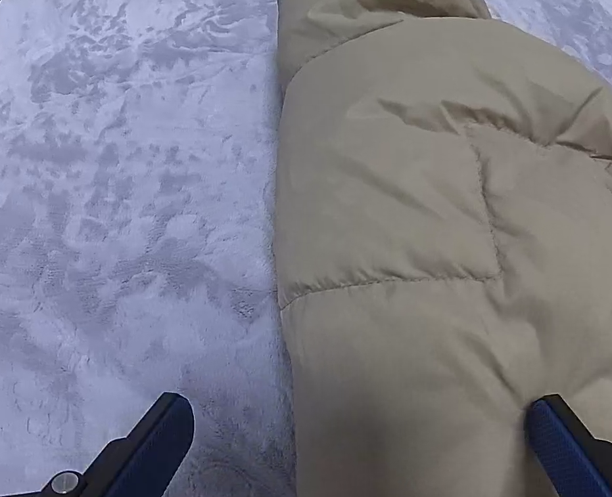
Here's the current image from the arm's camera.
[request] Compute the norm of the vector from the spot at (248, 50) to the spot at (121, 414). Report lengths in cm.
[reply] about 23.0cm
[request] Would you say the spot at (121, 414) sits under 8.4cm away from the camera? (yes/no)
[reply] no
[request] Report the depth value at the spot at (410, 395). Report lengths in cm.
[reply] about 11.6cm
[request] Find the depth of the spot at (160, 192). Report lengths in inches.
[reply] about 8.3in
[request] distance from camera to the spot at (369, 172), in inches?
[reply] about 5.5in
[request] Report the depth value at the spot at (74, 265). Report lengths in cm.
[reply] about 19.2cm
